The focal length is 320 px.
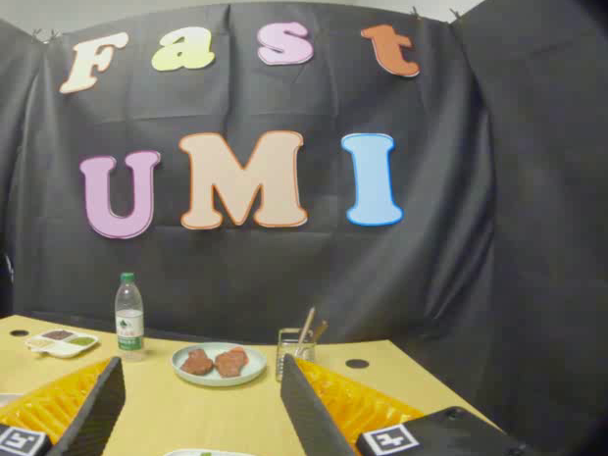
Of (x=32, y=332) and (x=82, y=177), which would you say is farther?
(x=82, y=177)

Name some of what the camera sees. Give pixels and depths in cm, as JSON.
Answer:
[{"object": "bottle", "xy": [129, 318], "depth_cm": 61.7}, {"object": "tabletop", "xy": [154, 421], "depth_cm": 39.1}]

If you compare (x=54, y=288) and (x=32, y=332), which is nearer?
(x=32, y=332)

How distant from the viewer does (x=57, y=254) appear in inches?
36.27

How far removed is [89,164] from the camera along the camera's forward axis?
0.97 meters

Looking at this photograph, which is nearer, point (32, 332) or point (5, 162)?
point (32, 332)

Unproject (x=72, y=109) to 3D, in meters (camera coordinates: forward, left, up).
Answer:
(0.962, 0.886, 0.576)

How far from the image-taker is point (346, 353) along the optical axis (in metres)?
0.78

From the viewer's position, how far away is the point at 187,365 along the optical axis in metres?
0.61

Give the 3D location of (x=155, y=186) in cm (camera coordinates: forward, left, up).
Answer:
(97.5, 48.4, 16.2)

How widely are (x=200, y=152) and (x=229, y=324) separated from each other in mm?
652

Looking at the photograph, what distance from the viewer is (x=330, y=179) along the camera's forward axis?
3.316 ft

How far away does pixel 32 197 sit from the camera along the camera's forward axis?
90.0cm

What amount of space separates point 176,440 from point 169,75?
1251mm

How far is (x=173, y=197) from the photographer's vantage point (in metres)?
0.98

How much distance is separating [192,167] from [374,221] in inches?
24.12

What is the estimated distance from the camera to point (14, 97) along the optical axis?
2.673ft

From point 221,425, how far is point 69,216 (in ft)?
3.26
